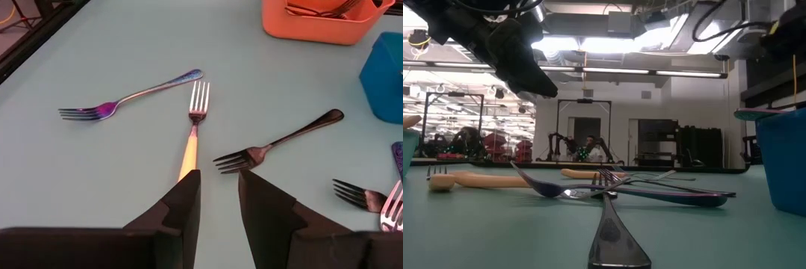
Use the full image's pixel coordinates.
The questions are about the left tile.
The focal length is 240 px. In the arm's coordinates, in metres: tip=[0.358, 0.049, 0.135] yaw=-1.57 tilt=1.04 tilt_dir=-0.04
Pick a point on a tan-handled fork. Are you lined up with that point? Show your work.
Tan-handled fork: pixel (194, 123)
Going straight down, the gripper lands at: (199, 257)
Error right in the picture ≈ -0.005 m
Error up in the picture ≈ 0.155 m
Picture right, in the arm's axes = (cos(yaw), sin(yaw)) = (cos(-1.57), sin(-1.57)) = (0.001, -1.000)
Picture up, in the arm's axes = (-sin(yaw), cos(yaw)) = (1.000, 0.001)
Move = error right * picture right + error up * picture up = -0.005 * (0.001, -1.000) + 0.155 * (1.000, 0.001) = (0.155, 0.005) m
Goal = tip + move = (0.358, 0.049) + (0.155, 0.005) = (0.513, 0.054) m
Distance to move = sqrt(0.155^2 + 0.005^2) = 0.155 m
Lined up (within 0.02 m)? 0.155 >= 0.02, so no
